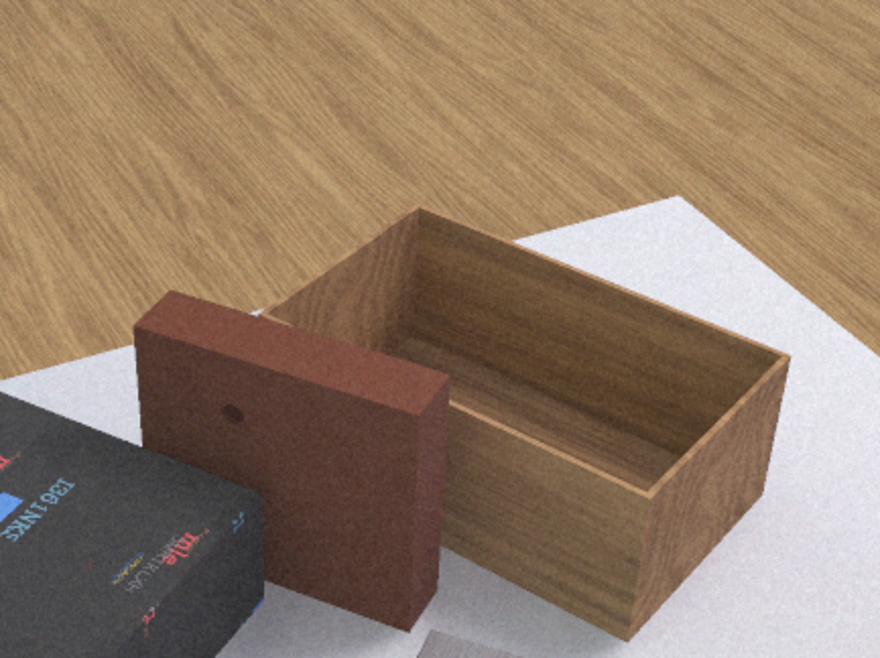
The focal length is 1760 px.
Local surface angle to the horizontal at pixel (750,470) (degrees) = 90 deg
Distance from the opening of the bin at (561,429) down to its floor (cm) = 6.6 cm
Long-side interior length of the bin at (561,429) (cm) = 16.7 cm
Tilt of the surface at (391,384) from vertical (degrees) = 90 deg
